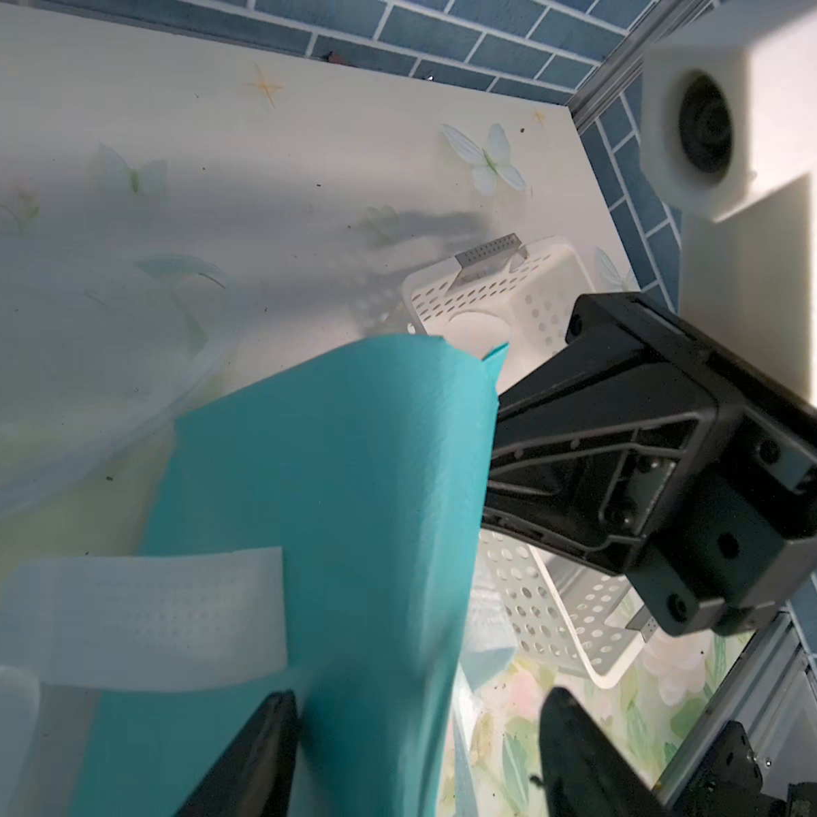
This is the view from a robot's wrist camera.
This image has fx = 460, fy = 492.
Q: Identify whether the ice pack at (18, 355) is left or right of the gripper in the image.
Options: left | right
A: left
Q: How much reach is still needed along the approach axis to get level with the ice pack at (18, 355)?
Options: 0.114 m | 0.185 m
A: 0.185 m
